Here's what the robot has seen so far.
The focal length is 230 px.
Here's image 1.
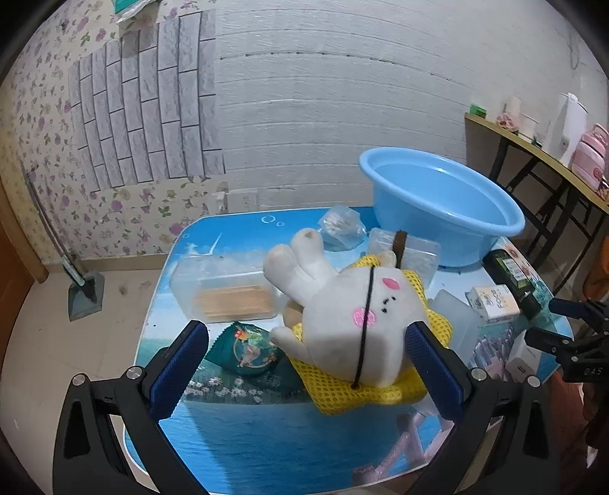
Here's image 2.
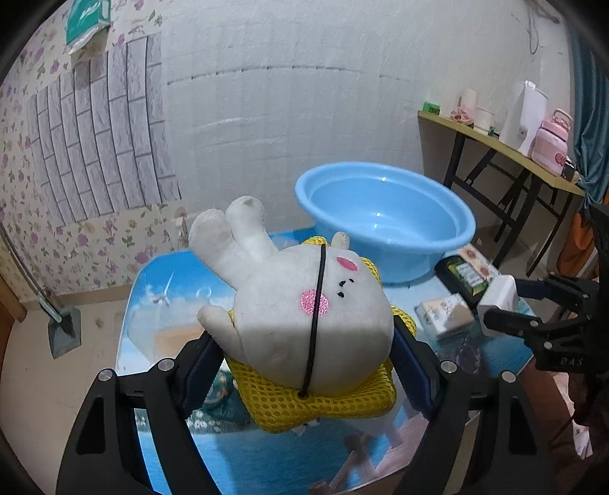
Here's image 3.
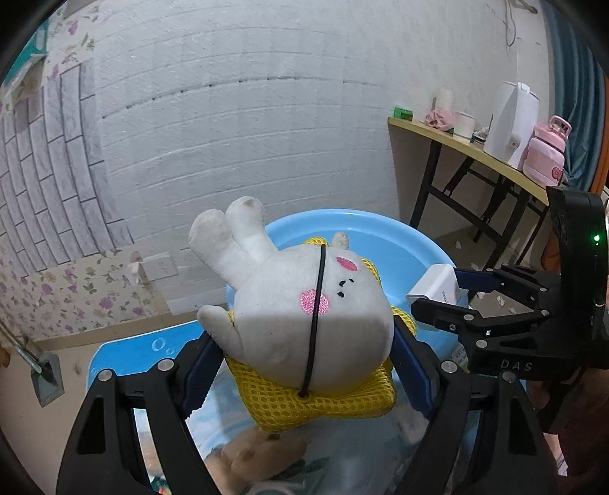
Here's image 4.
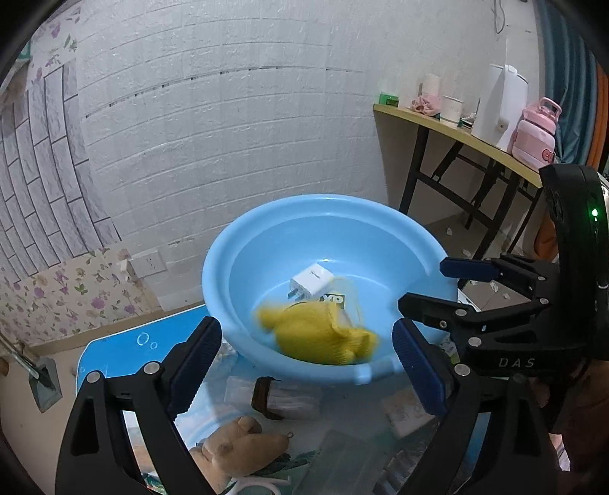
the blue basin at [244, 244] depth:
27 centimetres
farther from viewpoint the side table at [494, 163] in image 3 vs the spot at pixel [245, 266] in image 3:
the side table at [494, 163] in image 3
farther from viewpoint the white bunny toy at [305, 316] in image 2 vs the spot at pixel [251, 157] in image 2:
the spot at pixel [251, 157] in image 2
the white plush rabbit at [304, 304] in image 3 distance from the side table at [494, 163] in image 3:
59 centimetres
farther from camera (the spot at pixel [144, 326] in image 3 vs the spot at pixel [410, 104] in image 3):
the spot at pixel [144, 326] in image 3
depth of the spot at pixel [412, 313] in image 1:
12 centimetres
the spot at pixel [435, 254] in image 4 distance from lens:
24 centimetres
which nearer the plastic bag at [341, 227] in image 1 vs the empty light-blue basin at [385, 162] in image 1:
the plastic bag
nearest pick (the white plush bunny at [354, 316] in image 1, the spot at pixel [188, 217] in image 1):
the white plush bunny at [354, 316] in image 1
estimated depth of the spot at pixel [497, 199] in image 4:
122 centimetres
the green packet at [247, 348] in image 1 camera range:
18 centimetres
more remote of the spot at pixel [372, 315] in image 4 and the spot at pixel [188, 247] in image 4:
the spot at pixel [188, 247] in image 4
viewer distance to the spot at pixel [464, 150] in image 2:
83 centimetres
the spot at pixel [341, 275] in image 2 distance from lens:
9 centimetres
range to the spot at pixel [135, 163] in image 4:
47 centimetres
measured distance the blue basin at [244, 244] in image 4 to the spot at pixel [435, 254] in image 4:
22 centimetres
